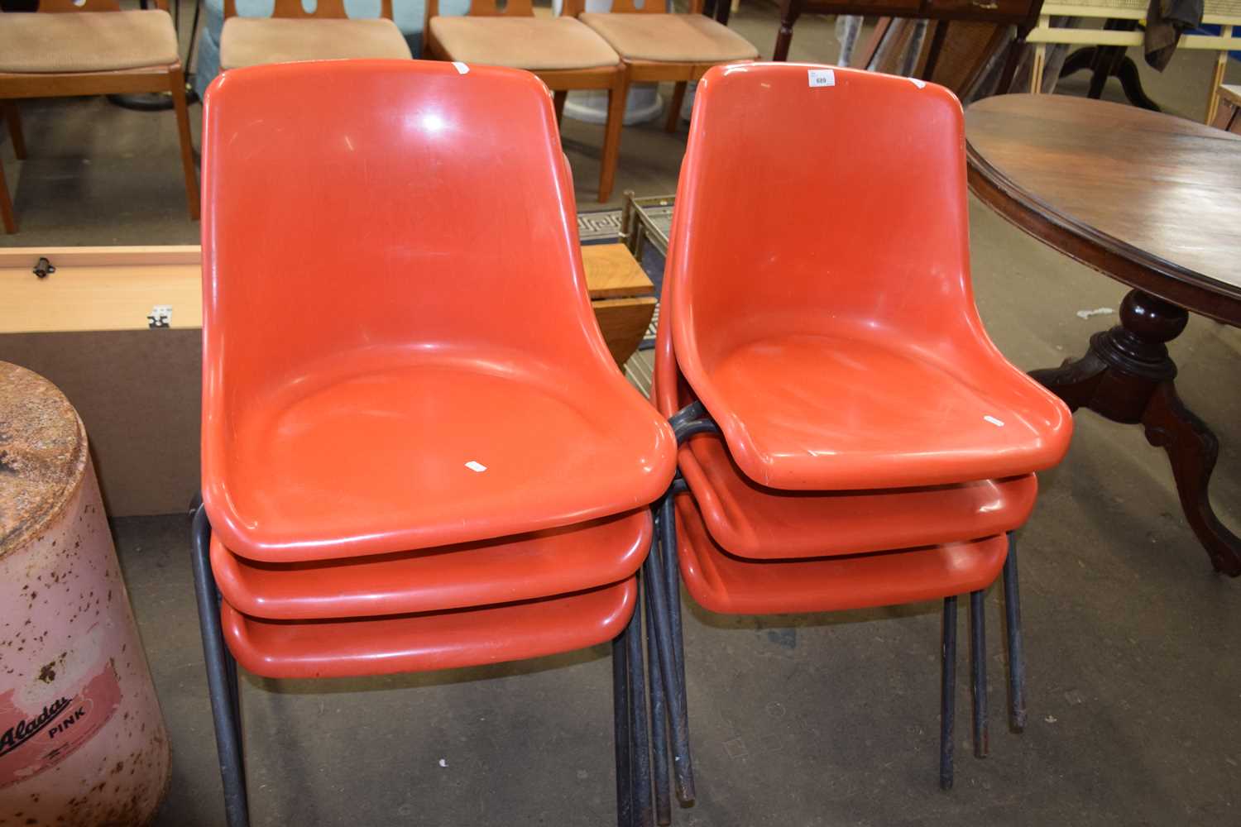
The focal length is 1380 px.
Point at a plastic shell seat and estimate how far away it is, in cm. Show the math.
Position in the image: (404, 317)
Edge pixels: (318, 64), (474, 537)
Apparent size = √((474 − 318)² + (537 − 64)²) = 498 px
Physical size ≈ 52.7 cm
Distance = focal length × physical size ÷ apparent size = 1380 × 52.7 ÷ 498 = 146.0 cm
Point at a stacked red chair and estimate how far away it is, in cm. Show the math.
Position in the image: (836, 371)
Edge pixels: (801, 69), (945, 787)
Apparent size = √((945 − 801)² + (787 − 69)²) = 732 px
Physical size ≈ 83.1 cm
Distance = focal length × physical size ÷ apparent size = 1380 × 83.1 ÷ 732 = 156.7 cm
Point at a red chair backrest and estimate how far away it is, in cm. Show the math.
Position in the image: (385, 221)
Edge pixels: (203, 217), (575, 228)
Apparent size = √((575 − 203)² + (228 − 217)²) = 372 px
Physical size ≈ 40.5 cm
Distance = focal length × physical size ÷ apparent size = 1380 × 40.5 ÷ 372 = 150.2 cm
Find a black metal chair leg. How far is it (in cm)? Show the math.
Position in the image: (675, 633)
Edge pixels: (665, 496), (687, 801)
Apparent size = √((687 − 665)² + (801 − 496)²) = 306 px
Physical size ≈ 33.0 cm
Distance = focal length × physical size ÷ apparent size = 1380 × 33.0 ÷ 306 = 148.8 cm
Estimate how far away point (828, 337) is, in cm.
170.7
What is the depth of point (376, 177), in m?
1.49
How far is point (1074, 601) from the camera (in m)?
2.09
